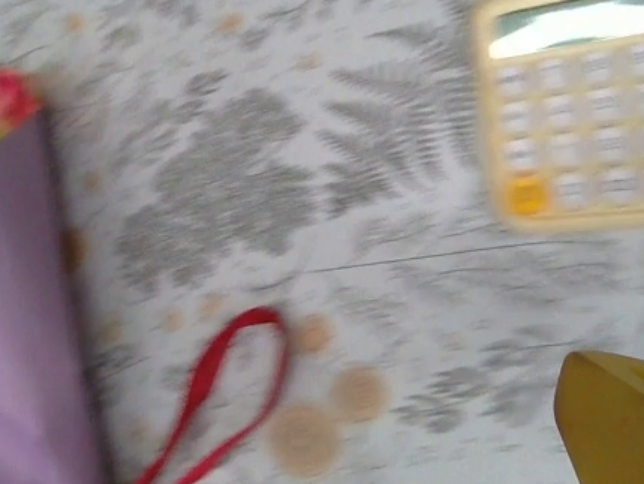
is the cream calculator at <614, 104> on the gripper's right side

yes

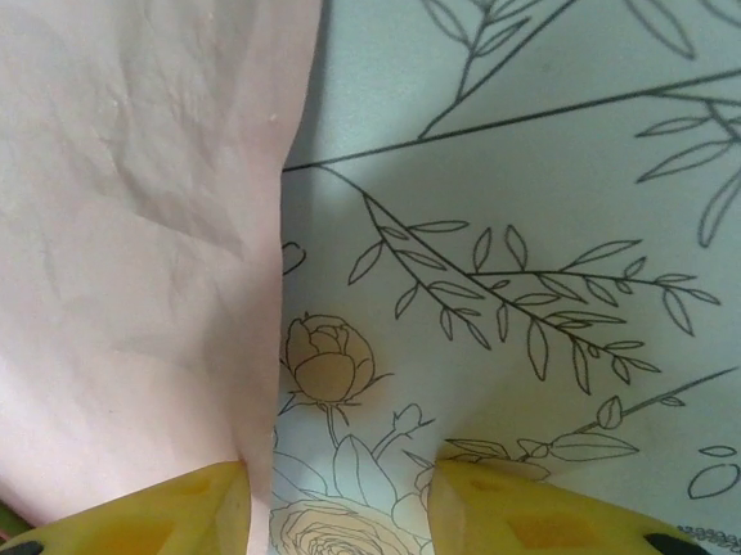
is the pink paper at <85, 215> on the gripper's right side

no

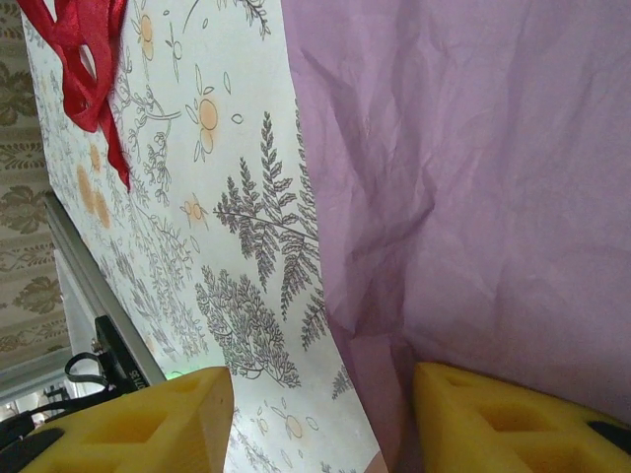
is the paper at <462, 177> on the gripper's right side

yes

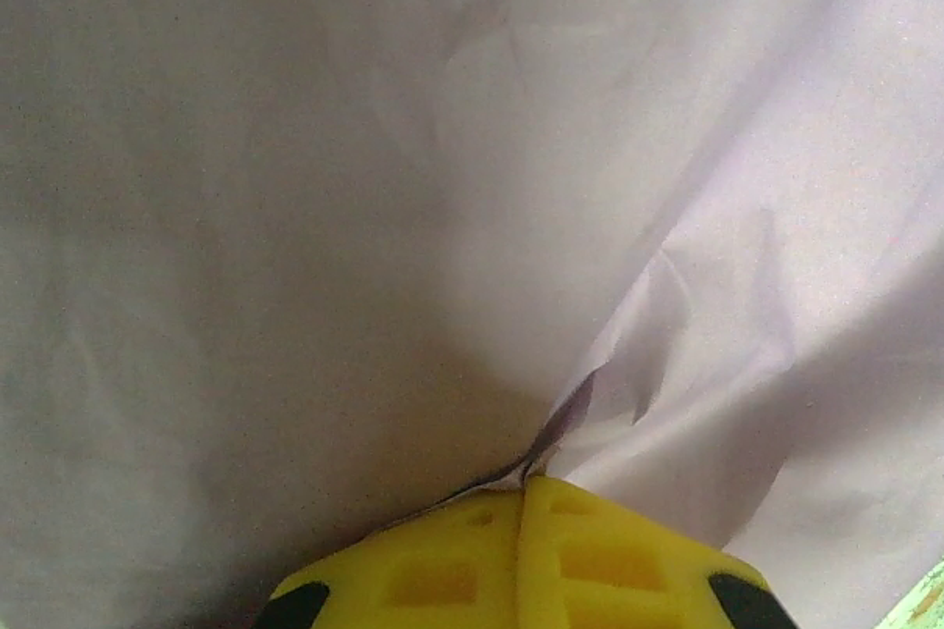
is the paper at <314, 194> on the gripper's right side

no

